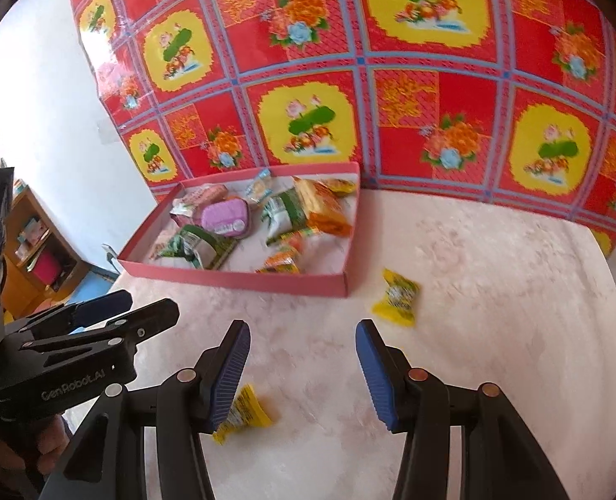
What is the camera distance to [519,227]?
21.3 centimetres

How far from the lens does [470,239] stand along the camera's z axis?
0.716 ft

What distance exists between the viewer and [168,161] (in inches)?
14.71

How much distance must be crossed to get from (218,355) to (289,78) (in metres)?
0.27

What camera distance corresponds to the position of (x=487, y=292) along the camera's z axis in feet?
0.58

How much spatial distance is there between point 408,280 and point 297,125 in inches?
8.31

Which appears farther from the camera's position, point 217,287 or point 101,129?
point 101,129

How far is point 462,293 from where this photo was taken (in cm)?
18.3

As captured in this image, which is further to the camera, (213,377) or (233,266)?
(233,266)

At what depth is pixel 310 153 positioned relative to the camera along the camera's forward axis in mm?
300

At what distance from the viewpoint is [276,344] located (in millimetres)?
186

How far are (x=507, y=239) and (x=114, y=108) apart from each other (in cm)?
60.7

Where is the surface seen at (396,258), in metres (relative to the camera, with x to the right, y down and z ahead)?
(0.080, 0.008, 0.223)

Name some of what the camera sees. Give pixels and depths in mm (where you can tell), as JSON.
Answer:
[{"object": "shallow pink tray", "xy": [237, 280], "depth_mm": 215}, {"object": "wooden shelf", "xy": [31, 246]}, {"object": "purple tin", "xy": [224, 218], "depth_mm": 273}, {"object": "pale marbled table", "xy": [492, 313], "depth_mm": 163}]

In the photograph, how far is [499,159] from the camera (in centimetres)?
21.3

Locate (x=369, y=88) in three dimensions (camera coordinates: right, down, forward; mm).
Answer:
(62, -164, 218)

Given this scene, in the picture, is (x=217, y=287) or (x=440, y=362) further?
(x=217, y=287)

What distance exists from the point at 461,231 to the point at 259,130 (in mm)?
261
